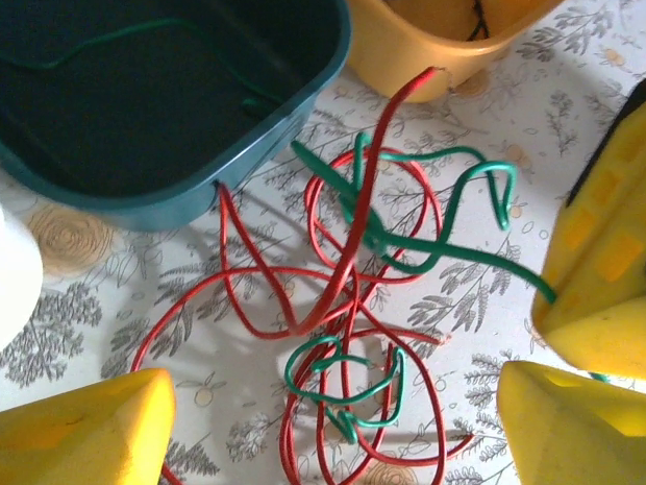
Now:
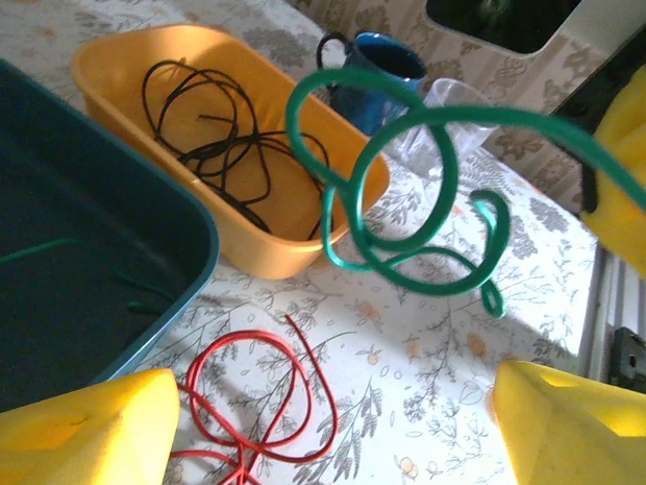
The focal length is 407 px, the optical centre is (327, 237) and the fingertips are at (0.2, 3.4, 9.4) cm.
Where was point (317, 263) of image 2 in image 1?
[462, 89]
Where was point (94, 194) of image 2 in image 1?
out of view
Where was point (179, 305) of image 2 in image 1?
[296, 101]
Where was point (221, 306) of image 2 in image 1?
[344, 126]
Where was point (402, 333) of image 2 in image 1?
[557, 187]
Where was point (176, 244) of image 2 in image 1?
[297, 41]
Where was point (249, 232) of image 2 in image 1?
[389, 21]
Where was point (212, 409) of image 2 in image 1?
[327, 233]
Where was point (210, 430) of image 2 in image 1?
[325, 254]
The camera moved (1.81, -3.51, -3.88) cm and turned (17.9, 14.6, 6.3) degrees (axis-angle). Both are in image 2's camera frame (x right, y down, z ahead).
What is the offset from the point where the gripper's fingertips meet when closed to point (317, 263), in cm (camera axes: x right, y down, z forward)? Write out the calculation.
Match in image 1: (462, 89)
Lens distortion: small
Corrected for the turn = (462, 89) rotated by (-17.9, -14.6, -6.3) degrees = (340, 219)
Parallax in y = 219 - 263 = -44 px
Pixels from centre = 219 - 237 = -18 px
Depth = (focal length · move down - pixels from centre · move ahead) / parallax = (407 · (-3.51) - (-18) · (-3.88)) / (-44) = (-1428.57 - 69.84) / (-44) = -1498.41 / (-44) = 34.1 cm
Right of the camera = (x - centre x) · depth / focal length = (317 - 327) · 34.1 / 407 = -0.8 cm
Down from the camera = (y - centre y) · depth / focal length = (263 - 237) · 34.1 / 407 = 2.2 cm
From the fingertips = (right, down, depth) - fingertips = (-0.8, 2.2, 34.1) - (0.2, 3.4, 9.4) = (-1.0, -1.2, 24.7) cm
Would closing now pinch that exact spot? no
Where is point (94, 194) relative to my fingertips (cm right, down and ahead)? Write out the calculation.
Match in image 1: out of view, so can't triangulate
Depth by eye ≈ 28.9 cm
Right of the camera ≈ -16.7 cm
Down from the camera ≈ -3.1 cm
From the fingertips = (right, down, depth) - fingertips = (-16.7, -3.1, 28.9) - (0.2, 3.4, 9.4) = (-16.9, -6.5, 19.5) cm
Would closing now pinch that exact spot? no
